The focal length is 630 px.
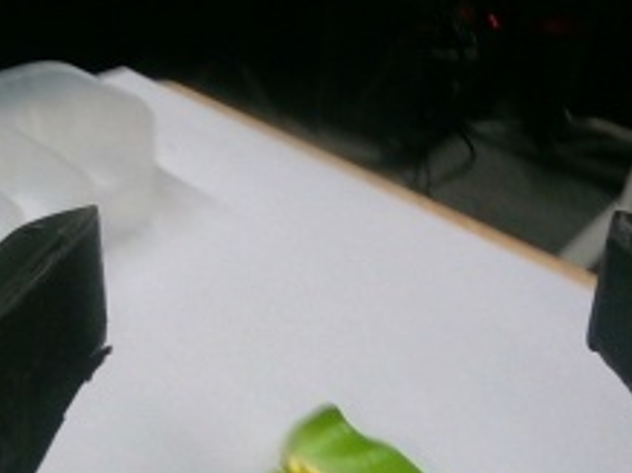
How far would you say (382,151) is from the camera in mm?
1852

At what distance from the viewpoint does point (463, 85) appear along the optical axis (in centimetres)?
198.7

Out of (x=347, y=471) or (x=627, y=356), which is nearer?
(x=627, y=356)

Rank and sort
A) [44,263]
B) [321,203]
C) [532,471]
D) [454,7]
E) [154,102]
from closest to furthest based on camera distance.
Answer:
[44,263], [532,471], [321,203], [154,102], [454,7]

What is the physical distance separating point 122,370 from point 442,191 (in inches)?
60.88

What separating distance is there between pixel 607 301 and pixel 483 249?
1.331 ft

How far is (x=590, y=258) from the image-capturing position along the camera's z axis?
1.55 m

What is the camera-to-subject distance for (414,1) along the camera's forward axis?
1.58 metres

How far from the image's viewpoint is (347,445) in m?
0.31

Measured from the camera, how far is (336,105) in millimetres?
1783

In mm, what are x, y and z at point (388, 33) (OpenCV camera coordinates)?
(187, -533, 1635)

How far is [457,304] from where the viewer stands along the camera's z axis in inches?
17.26

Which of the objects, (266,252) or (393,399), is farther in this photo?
(266,252)

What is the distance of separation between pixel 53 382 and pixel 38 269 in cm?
1.5

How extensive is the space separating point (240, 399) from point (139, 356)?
6.9cm

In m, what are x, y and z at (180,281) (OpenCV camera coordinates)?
(-0.095, 0.031, 0.436)

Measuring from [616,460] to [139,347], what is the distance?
276 millimetres

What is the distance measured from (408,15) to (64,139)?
126.8cm

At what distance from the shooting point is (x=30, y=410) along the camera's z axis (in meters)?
0.07

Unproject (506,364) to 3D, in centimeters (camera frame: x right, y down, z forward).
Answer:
(11.7, 7.9, 39.6)

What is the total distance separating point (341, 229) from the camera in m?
0.50

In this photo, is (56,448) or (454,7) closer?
(56,448)

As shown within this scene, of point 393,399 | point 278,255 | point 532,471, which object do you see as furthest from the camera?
point 278,255
